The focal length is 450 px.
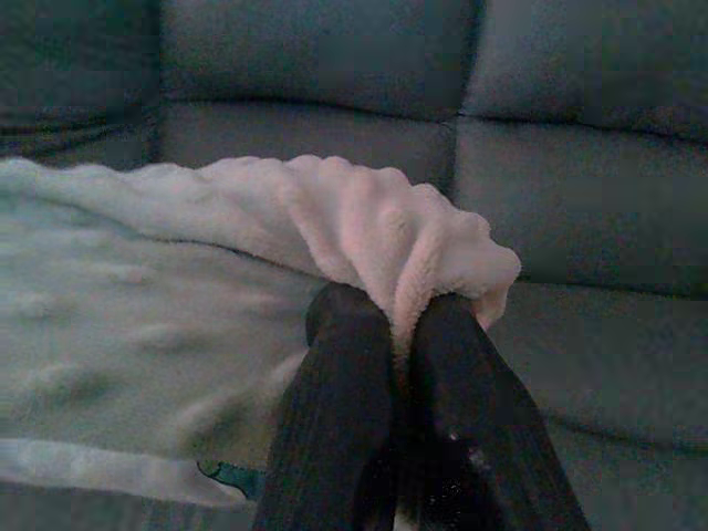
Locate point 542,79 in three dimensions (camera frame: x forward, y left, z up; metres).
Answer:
(0.722, -0.298, 0.291)

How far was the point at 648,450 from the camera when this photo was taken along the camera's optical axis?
0.49 m

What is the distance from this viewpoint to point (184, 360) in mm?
87

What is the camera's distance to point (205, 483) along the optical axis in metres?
0.08

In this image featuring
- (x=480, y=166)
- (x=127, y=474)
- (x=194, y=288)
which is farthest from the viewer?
(x=480, y=166)

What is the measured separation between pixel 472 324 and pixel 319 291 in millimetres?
37

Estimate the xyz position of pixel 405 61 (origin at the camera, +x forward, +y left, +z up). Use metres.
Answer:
(0.727, -0.079, 0.321)

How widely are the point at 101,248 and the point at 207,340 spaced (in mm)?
38

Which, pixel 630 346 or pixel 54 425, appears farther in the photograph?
pixel 630 346

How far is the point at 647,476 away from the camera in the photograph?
1.531 ft

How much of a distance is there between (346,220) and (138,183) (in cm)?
6.2

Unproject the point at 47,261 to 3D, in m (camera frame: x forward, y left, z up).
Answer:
(0.103, 0.071, 0.000)

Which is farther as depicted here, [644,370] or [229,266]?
[644,370]

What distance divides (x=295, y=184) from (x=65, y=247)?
56mm

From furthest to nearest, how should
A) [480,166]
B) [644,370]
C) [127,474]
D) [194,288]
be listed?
[480,166] → [644,370] → [194,288] → [127,474]

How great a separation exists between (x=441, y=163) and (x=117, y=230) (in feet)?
2.38

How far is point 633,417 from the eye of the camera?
53.5cm

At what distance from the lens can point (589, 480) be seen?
17.94 inches

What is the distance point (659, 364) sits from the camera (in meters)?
0.61

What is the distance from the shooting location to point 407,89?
0.75 m

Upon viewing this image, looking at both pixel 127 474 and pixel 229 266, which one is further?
pixel 229 266

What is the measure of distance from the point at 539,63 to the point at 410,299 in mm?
759

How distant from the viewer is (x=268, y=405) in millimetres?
85
